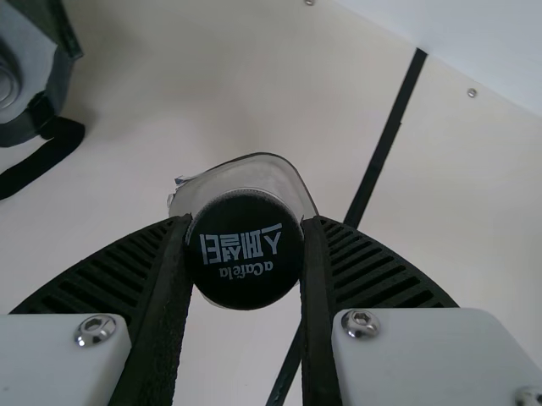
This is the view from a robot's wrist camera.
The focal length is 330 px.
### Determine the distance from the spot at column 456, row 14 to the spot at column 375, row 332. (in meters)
0.457 m

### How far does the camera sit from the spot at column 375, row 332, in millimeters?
61 mm

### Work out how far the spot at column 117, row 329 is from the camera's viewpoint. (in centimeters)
6.2 cm

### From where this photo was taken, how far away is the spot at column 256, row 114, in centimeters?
40.2 cm

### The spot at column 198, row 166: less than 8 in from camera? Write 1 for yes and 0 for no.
0

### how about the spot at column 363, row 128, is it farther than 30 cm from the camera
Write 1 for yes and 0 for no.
1

